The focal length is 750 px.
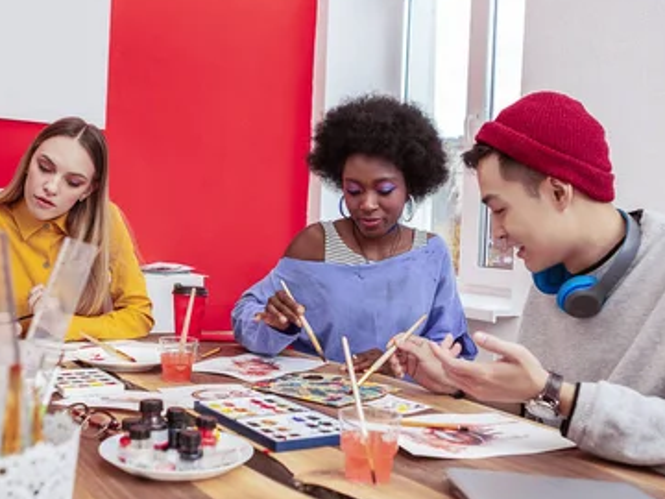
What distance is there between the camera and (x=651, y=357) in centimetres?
134

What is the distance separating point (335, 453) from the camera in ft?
3.61

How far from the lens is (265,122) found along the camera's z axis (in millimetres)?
3674

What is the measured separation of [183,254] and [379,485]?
256 cm

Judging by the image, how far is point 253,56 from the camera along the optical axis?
11.9 feet

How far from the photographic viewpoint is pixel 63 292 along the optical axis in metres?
0.60

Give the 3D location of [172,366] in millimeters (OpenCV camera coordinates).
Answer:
(-329, 241, 1523)

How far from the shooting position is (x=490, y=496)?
888 mm

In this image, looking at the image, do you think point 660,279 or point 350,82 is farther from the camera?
point 350,82

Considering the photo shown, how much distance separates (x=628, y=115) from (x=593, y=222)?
1256mm

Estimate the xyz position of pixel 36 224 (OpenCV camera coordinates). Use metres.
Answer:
(-0.95, -0.08, 2.33)

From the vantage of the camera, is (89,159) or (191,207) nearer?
(89,159)

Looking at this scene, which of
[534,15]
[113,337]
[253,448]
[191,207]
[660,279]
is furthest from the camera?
[191,207]

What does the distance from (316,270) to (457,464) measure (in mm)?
1209

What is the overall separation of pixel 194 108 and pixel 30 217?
1289mm

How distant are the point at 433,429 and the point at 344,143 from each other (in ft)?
4.79

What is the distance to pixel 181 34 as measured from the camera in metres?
3.41

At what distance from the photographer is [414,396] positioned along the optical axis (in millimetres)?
1536

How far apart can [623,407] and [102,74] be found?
8.66 feet

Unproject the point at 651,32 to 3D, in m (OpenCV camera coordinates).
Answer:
(0.99, -0.68, 2.49)

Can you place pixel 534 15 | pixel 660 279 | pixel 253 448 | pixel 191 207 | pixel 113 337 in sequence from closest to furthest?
pixel 253 448 → pixel 660 279 → pixel 113 337 → pixel 534 15 → pixel 191 207

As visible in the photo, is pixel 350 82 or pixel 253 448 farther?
pixel 350 82

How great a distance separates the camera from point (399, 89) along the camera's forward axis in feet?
13.0
